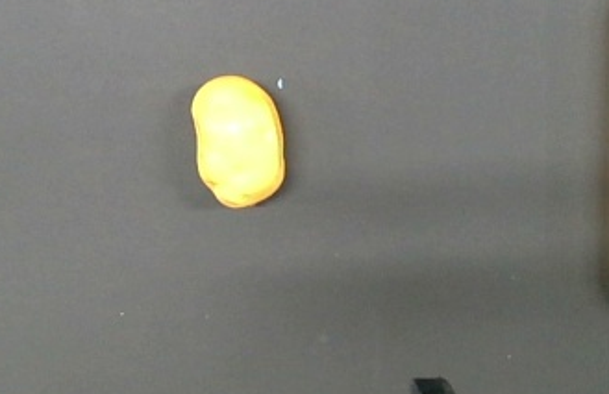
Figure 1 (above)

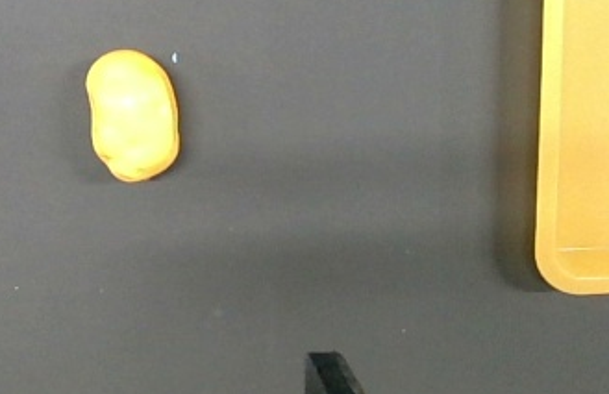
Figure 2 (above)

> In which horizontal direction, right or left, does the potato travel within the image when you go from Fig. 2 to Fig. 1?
right
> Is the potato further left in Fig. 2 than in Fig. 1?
yes
